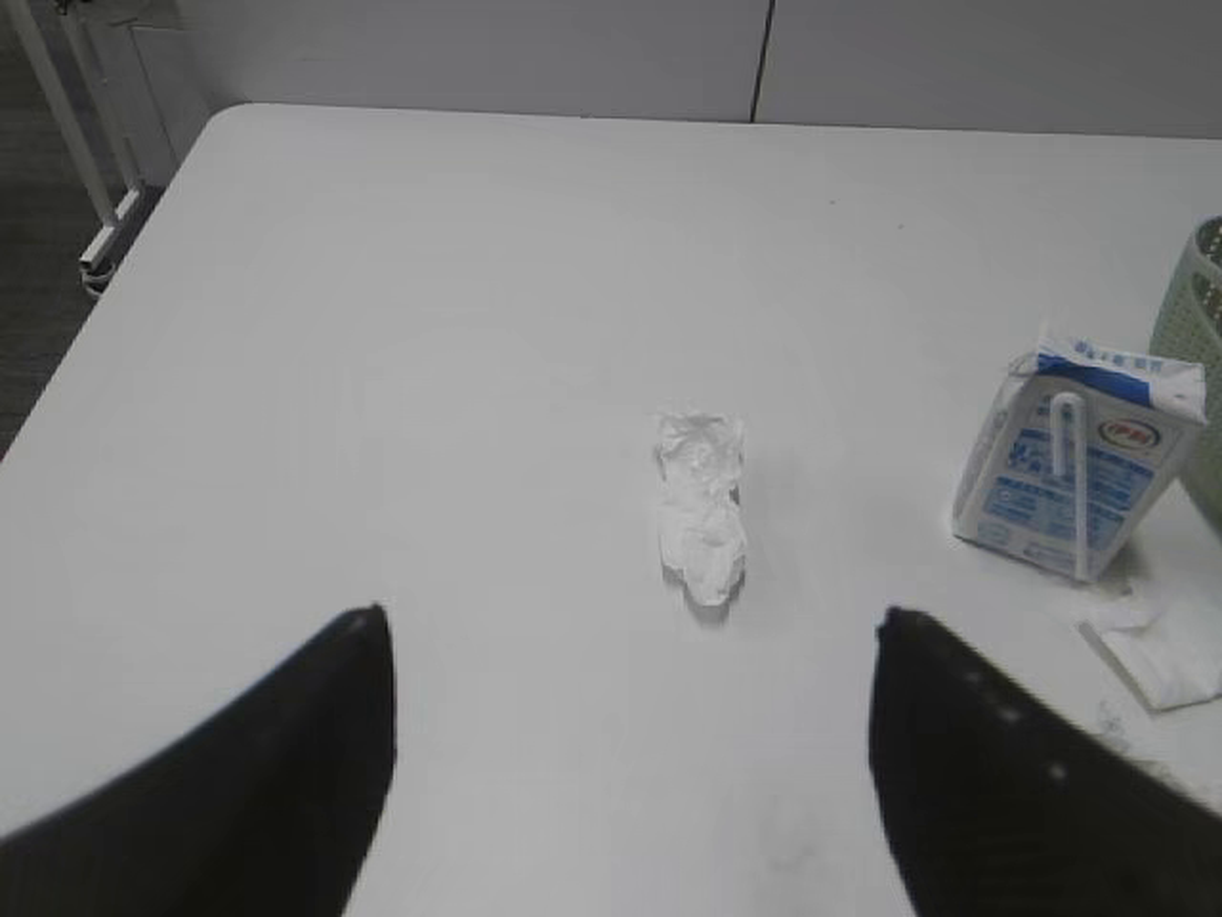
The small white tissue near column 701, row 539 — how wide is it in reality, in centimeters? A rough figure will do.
I'd estimate 4 cm.
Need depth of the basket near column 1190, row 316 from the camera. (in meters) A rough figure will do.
Looks like 0.45 m.
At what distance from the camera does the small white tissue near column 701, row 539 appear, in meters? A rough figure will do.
Its depth is about 0.42 m.
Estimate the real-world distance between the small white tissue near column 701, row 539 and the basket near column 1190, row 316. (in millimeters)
They're about 258 mm apart.
